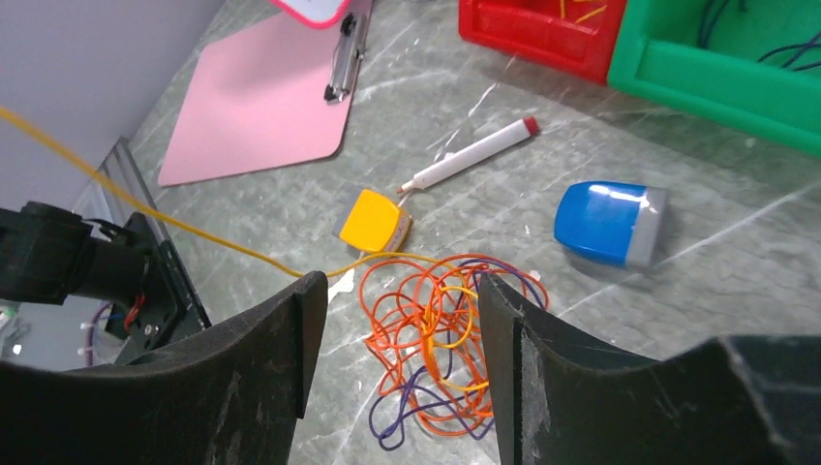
**In the wrist camera image, does the green bin located at (714, 82) need to be moved right or left to be at the white marker located at (523, 130)?**
Left.

**Going by the photo, to move the green bin located at (714, 82) to where the red bin located at (517, 26) is, would you go right or left?**
Left.

**For moving the white marker located at (523, 130) to the red bin located at (517, 26), state the direction in the image: up or down.**
Up.

